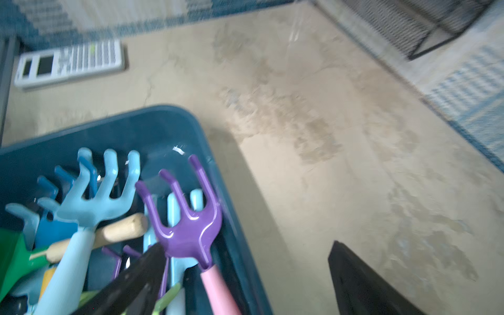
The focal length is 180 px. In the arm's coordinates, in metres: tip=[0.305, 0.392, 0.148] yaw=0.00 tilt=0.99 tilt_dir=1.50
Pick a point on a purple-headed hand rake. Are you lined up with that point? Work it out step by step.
Purple-headed hand rake: pixel (188, 234)
Going straight down, the gripper lands at: (236, 262)
Error right in the picture ≈ -0.056 m
Error up in the picture ≈ 0.024 m
Picture right, in the arm's axes = (cos(yaw), sin(yaw)) = (cos(0.00), sin(0.00)) = (1.000, 0.000)
Picture up, in the arm's axes = (-sin(yaw), cos(yaw)) = (0.000, 1.000)
Move = error right · picture right + error up · picture up = -0.056 · (1.000, 0.000) + 0.024 · (0.000, 1.000) = (-0.056, 0.024) m
Target = tip + move = (0.305, 0.392) + (-0.056, 0.024) = (0.249, 0.416) m
Length of the move = √((-0.056)² + 0.024²) = 0.061 m
Lined up (within 0.02 m)? 0.061 ≥ 0.02, so no
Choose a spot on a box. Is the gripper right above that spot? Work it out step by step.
Box: pixel (153, 122)
Going straight down, the gripper lands at: (236, 262)
Error right in the picture ≈ -0.127 m
Error up in the picture ≈ 0.157 m
Picture right, in the arm's axes = (cos(yaw), sin(yaw)) = (cos(0.00), sin(0.00)) = (1.000, 0.000)
Picture up, in the arm's axes = (-sin(yaw), cos(yaw)) = (0.000, 1.000)
Move = error right · picture right + error up · picture up = -0.127 · (1.000, 0.000) + 0.157 · (0.000, 1.000) = (-0.127, 0.157) m
Target = tip + move = (0.305, 0.392) + (-0.127, 0.157) = (0.178, 0.549) m
Length of the move = √((-0.127)² + 0.157²) = 0.202 m
Lined up (within 0.02 m)? 0.202 ≥ 0.02, so no
